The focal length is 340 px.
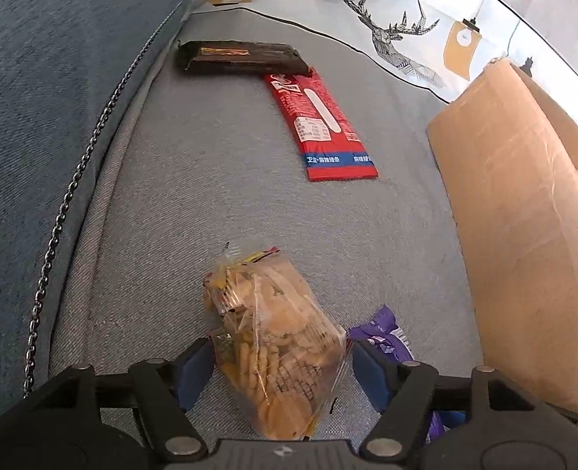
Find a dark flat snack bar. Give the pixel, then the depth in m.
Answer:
(241,56), 0.266 m

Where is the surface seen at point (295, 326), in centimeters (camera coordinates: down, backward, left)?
(3.7, -13.6, -0.3)

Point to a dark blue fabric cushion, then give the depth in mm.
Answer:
(20,117), 78 mm

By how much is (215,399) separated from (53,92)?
155 millimetres

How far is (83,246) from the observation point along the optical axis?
15.8 centimetres

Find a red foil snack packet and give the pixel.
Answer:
(324, 127)

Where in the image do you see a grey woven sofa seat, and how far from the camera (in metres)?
(204,186), 0.212 metres

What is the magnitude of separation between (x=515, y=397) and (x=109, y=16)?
0.708 ft

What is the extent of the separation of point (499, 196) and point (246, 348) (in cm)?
24.5

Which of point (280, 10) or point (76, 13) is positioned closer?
point (76, 13)

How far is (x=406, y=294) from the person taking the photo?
0.230 metres

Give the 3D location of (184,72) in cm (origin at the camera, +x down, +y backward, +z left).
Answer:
(-14.0, -25.9, 8.8)

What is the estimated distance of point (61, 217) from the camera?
132mm

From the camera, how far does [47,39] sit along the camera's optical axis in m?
0.080

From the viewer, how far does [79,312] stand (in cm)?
14.3

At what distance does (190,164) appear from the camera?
217 millimetres

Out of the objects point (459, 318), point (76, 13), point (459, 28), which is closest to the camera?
point (76, 13)

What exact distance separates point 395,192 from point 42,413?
276mm

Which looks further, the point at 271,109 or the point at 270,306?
the point at 271,109

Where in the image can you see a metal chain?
(63, 215)

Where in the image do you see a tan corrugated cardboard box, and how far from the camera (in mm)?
(540, 232), 206 mm

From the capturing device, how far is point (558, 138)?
0.639 ft

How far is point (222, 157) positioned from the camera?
0.748ft
